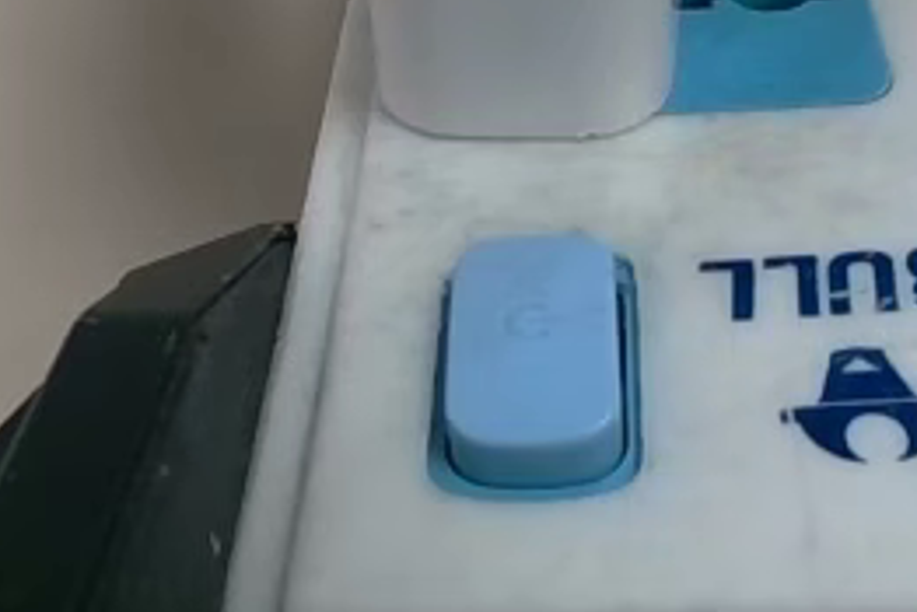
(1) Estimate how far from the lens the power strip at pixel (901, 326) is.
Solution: 0.088 m
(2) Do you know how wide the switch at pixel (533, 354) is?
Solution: 0.012 m
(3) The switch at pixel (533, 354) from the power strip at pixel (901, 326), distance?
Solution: 0.024 m
